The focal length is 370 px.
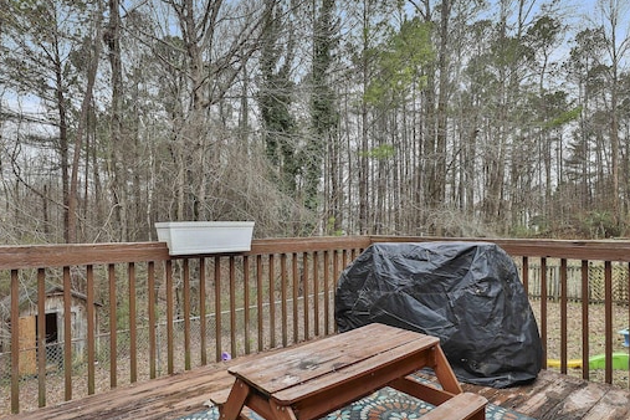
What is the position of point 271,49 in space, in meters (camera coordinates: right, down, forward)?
(-0.70, -2.57, 6.11)

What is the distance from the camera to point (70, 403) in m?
1.87

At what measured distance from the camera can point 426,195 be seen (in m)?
8.80

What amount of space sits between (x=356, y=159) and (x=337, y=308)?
659cm

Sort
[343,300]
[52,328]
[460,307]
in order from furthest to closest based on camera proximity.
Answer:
[52,328], [343,300], [460,307]

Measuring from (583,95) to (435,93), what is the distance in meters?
4.56

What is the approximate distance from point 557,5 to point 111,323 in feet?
35.7

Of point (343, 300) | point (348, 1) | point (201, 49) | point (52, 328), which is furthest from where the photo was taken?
point (348, 1)

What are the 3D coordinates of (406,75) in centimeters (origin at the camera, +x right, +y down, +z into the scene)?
(184, -269, 768)

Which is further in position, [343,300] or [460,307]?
[343,300]

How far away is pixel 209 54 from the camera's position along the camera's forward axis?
5607 mm

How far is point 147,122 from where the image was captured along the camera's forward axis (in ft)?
18.7

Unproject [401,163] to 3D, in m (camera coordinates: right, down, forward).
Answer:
(2.23, -1.18, 9.74)

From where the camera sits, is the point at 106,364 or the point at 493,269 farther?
the point at 106,364

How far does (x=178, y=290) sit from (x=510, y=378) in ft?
18.0

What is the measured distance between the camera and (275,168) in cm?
633

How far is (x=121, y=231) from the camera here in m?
5.88

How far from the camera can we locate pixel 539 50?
930cm

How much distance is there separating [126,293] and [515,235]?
876 cm

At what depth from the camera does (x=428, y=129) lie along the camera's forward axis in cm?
876

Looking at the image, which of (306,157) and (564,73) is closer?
(306,157)

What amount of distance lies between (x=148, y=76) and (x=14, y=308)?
5.03m

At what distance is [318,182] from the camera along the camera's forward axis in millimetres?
7569
